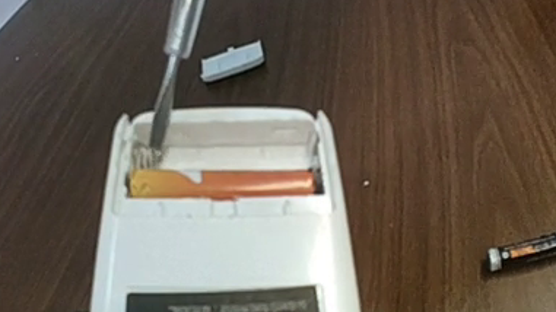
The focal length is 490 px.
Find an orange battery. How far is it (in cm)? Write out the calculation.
Location: (148, 182)
Edge pixels: (130, 183), (314, 185)
Span in the image = sqrt((314 - 130)^2 + (185 - 183)^2) = 184 px
True span: about 4.2 cm
Distance = focal length * true span / span in the image = 490 * 4.2 / 184 = 11.2 cm
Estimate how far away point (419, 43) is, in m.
0.319
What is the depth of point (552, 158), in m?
0.207
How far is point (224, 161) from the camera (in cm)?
11.9
